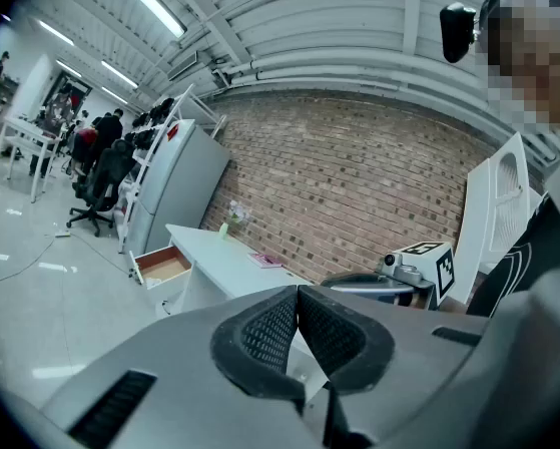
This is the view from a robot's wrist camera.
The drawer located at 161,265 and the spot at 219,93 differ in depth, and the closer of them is the drawer located at 161,265.
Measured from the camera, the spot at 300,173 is 125 cm away.
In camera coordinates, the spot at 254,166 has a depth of 147 cm.
